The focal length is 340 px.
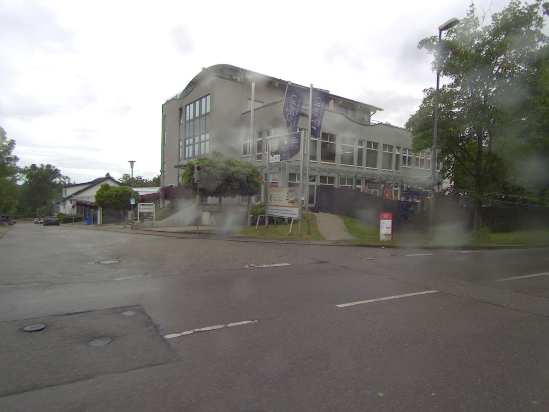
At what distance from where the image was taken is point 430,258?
10052 mm

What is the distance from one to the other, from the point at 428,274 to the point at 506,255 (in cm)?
517

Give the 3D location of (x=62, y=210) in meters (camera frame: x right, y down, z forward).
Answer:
(-47.26, 1.04, 72.78)

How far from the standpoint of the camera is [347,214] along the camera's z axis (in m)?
22.6

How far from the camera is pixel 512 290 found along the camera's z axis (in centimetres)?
644

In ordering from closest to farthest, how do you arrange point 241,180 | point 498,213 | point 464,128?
point 464,128
point 241,180
point 498,213

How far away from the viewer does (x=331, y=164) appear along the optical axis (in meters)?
30.3

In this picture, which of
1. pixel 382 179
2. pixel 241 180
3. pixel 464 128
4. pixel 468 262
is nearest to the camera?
pixel 468 262

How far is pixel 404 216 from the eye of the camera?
66.3 feet

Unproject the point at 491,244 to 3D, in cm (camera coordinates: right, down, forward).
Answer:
(881, 150, 1431)

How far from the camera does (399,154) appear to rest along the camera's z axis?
36.8 m

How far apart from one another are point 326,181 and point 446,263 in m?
21.1

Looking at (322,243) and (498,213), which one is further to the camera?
(498,213)

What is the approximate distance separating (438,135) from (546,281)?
31.6 feet

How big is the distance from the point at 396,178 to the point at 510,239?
21.7m

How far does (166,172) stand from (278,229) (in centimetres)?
2483

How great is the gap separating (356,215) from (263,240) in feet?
35.3

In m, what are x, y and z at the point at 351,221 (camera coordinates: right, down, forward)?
(4.52, 0.92, 20.39)

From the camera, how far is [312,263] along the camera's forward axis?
8.75m

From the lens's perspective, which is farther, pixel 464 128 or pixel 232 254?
pixel 464 128

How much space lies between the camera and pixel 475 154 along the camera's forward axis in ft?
54.5

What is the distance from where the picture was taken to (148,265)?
24.9 ft

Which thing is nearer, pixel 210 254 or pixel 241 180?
pixel 210 254
